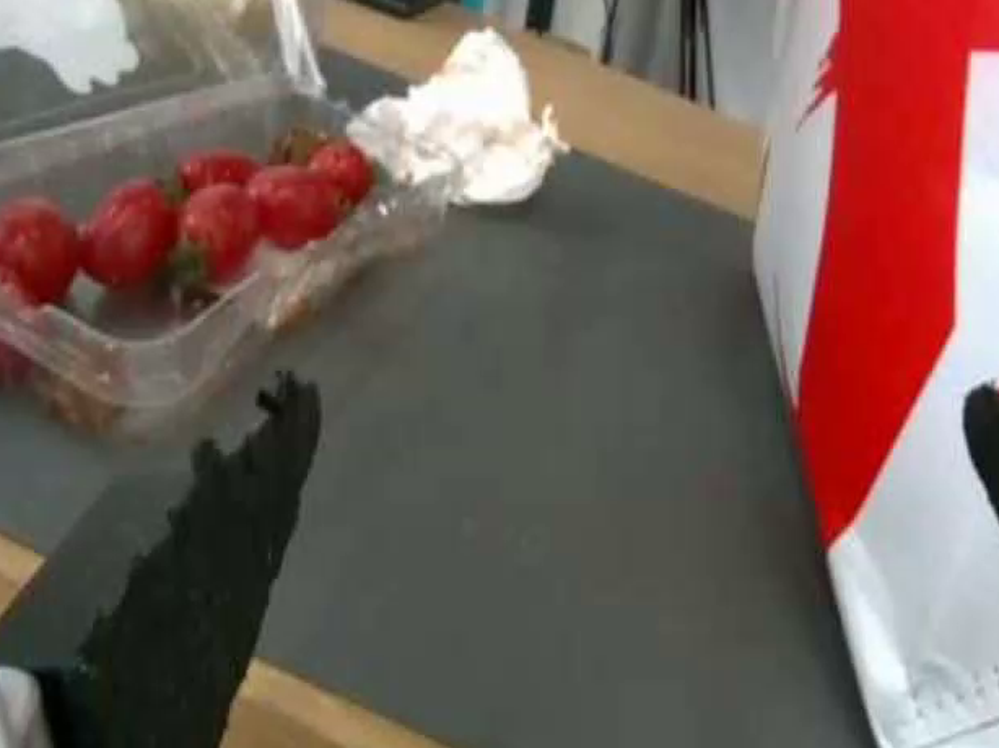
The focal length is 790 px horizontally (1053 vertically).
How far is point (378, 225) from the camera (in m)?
0.334
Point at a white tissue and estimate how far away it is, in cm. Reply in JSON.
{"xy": [469, 114], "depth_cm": 42.2}
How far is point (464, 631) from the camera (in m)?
0.217
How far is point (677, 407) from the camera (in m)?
0.334
